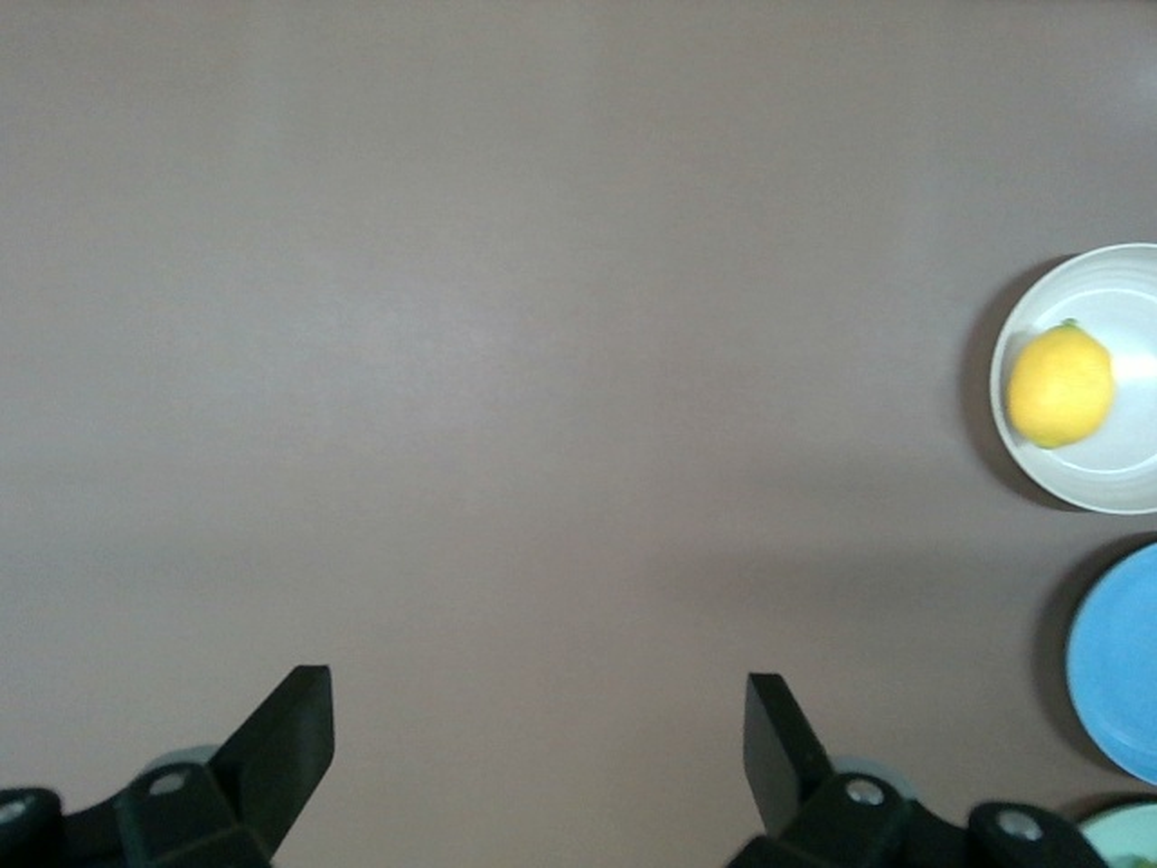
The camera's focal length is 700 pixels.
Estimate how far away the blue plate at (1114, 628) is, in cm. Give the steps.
Actual size ~ 14.7 cm
Opposite edges: (1111, 568), (1111, 758)
Size in pixels = 758 - 568 = 190 px
Depth = focal length * actual size / size in pixels = 700 * 14.7 / 190 = 54.2 cm
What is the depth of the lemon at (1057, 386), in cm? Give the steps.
Actual size ~ 6.9 cm
Opposite edges: (1020, 355), (1101, 422)
Size in pixels = sqrt((1101 - 1020)**2 + (422 - 355)**2) = 105 px
Depth = focal length * actual size / size in pixels = 700 * 6.9 / 105 = 46.0 cm
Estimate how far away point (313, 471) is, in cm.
56.6
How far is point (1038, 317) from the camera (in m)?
0.525
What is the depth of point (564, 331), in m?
0.552
